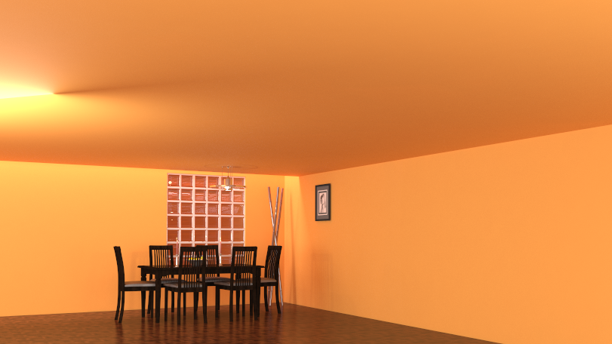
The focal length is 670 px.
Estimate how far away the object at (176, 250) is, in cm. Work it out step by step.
Edges: (177, 240), (175, 263)
True size ≈ 25.6 cm
Apparent size = sqrt((177 - 175)^2 + (263 - 240)^2) = 23 px
Depth = focal length * true size / apparent size = 670 * 25.6 / 23 = 745.7 cm
